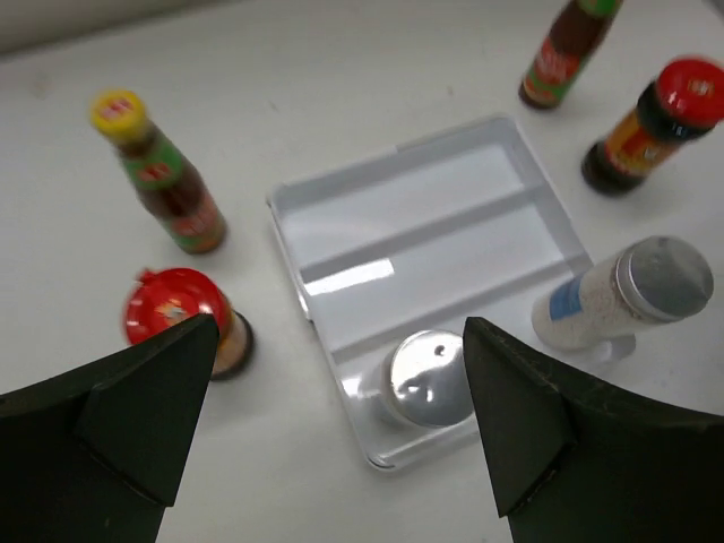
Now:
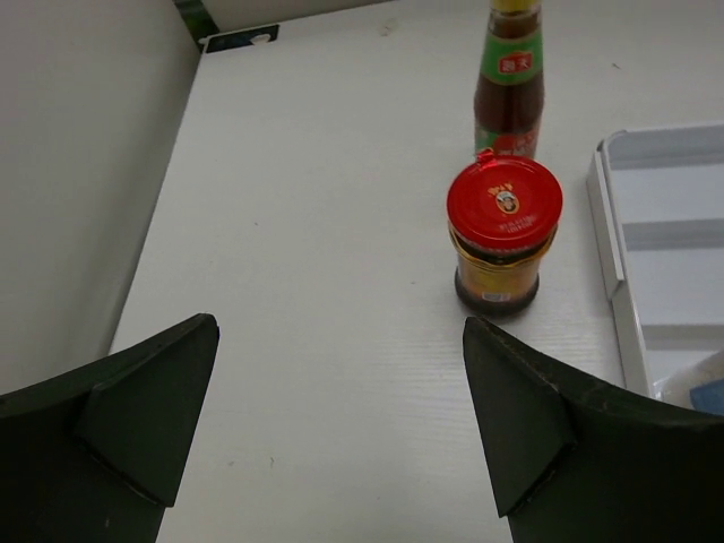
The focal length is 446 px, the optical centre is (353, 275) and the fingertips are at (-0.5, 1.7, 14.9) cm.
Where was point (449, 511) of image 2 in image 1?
out of view
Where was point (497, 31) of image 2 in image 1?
[123, 152]
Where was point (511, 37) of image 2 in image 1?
[140, 155]
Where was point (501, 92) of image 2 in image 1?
[157, 193]
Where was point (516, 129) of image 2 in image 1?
[188, 211]
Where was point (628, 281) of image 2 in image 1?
[314, 319]
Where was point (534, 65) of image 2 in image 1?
[173, 168]
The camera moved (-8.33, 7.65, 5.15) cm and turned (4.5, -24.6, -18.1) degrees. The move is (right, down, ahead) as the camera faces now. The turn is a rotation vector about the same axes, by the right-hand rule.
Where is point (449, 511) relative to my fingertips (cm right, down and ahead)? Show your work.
Match in image 1: out of view, so can't triangulate
Depth ≈ 31.6 cm
Right of the camera ≈ 6.9 cm
Down from the camera ≈ 16.9 cm
Offset = (right, down, depth) − fingertips = (6.9, 16.9, 31.6) − (-0.5, 1.7, 14.9) = (7.4, 15.2, 16.7) cm
Would closing now pinch that exact spot? no
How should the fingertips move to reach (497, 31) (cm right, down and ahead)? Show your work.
Match in image 1: (123, 152)
Lens distortion: small
Corrected for the turn = (123, 152) rotated by (-4.5, 24.6, 18.1) degrees = (369, 169)
Shift in y = 169 − 31 = 138 px
Pixels from centre = 169 − 275 = -106 px
Depth = (focal length × move down − pixels from centre × move ahead) / shift = (446 × 7.65 − (-106) × 5.15) / 138 = (3411.9 − (-545.9)) / 138 = 3957.8 / 138 = 28.7 cm
Right of the camera ≈ 9.4 cm
Down from the camera ≈ -16.0 cm
Offset = (right, down, depth) − fingertips = (9.4, -16.0, 28.7) − (-0.5, 1.7, 14.9) = (9.9, -17.7, 13.8) cm
Would closing now pinch that exact spot? no
